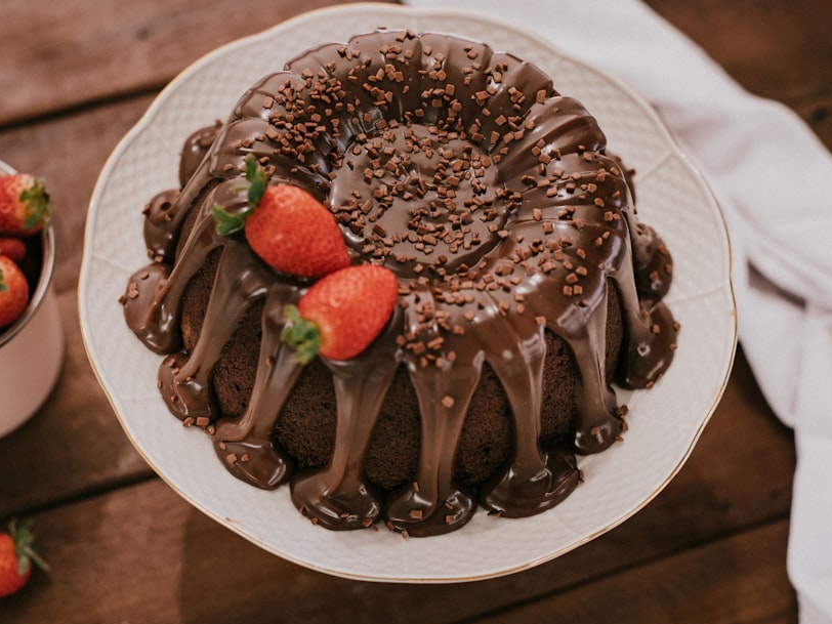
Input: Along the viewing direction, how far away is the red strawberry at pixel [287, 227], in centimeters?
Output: 52.2
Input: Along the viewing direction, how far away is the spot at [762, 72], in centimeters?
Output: 77.9
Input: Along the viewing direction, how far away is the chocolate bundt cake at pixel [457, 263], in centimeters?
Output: 56.0
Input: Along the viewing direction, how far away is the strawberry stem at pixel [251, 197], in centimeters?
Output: 52.1
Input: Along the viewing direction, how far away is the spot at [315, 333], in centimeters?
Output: 51.0
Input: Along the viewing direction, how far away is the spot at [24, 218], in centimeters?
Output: 62.6
